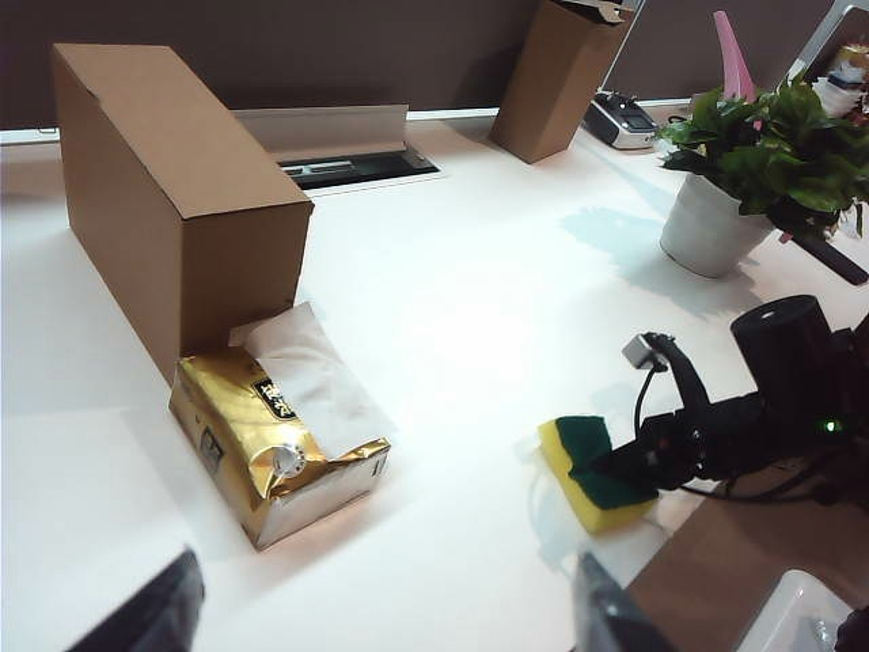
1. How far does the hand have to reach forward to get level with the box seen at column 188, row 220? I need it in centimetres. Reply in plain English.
Projected onto the approach axis, the distance from the fingertips to the box seen at column 188, row 220 comes to 29.1 cm.
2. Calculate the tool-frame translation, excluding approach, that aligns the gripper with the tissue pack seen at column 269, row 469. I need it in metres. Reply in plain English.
To line the gripper up with the tissue pack seen at column 269, row 469 in its own frame, it should move 0.107 m left and 0.193 m down.
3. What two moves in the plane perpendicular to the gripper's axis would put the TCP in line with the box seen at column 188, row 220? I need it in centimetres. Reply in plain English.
To line the gripper up with the box seen at column 188, row 220 in its own frame, it should move 14.9 cm left and 4.5 cm down.
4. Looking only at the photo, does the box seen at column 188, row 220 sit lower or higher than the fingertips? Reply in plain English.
The box seen at column 188, row 220 is higher in the photo.
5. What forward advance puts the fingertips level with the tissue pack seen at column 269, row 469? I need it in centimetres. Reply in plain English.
The tissue pack seen at column 269, row 469 lies ahead of the gripper tips, along the gripper axis, by 23.8 cm.
